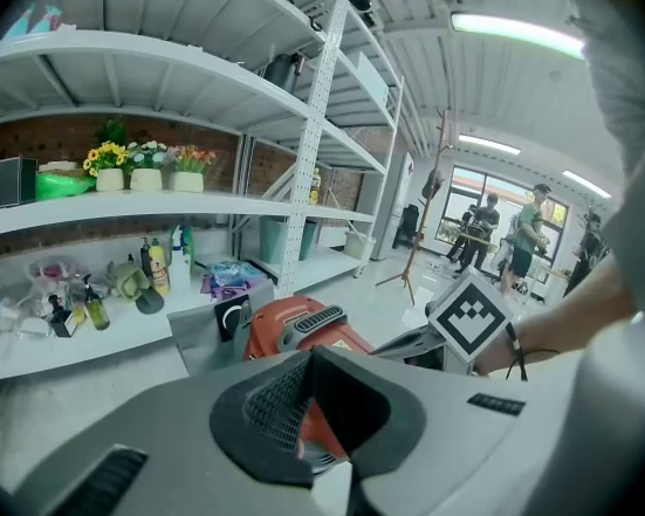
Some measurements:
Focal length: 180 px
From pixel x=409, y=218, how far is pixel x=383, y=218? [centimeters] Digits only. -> 283.3
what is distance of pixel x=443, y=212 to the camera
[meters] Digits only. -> 4.374
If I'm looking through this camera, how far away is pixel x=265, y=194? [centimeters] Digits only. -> 86.0
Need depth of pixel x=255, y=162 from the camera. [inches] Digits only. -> 46.0
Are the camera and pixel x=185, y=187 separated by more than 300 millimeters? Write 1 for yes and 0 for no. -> 1
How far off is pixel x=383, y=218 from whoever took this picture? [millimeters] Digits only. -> 2249
